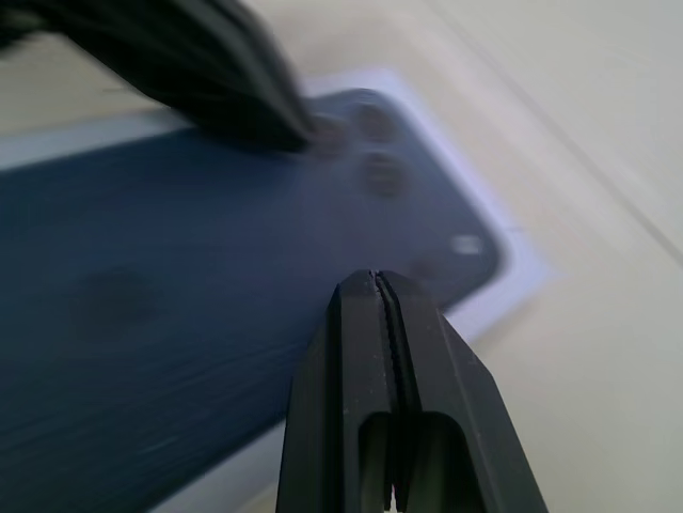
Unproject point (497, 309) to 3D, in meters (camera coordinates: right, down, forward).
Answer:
(0.049, 0.016, 0.127)

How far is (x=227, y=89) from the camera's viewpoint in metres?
0.102

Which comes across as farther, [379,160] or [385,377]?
[379,160]

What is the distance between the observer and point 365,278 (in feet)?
0.278

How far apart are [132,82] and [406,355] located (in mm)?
91

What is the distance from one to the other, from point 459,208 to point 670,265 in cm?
11.9

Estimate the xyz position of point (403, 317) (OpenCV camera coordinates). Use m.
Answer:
(0.011, 0.010, 0.071)

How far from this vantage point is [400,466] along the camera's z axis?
0.063m

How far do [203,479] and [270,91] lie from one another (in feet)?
0.290

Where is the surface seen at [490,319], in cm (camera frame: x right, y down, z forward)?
(4.6, 1.9, 12.5)

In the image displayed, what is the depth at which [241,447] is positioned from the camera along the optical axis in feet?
0.262

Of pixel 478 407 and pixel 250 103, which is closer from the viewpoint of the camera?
pixel 478 407

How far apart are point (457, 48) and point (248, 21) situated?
0.153 meters

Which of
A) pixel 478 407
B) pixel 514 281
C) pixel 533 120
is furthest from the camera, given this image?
pixel 533 120

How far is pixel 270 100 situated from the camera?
107 millimetres

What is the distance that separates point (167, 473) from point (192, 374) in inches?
0.70

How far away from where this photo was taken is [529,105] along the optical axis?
0.705 ft

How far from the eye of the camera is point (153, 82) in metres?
0.100

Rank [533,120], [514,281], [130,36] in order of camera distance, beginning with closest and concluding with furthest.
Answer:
[130,36] → [514,281] → [533,120]

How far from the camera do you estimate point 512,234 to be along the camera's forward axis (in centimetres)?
14.8

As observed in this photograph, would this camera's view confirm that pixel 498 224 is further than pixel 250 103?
Yes

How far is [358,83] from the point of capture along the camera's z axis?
0.166m
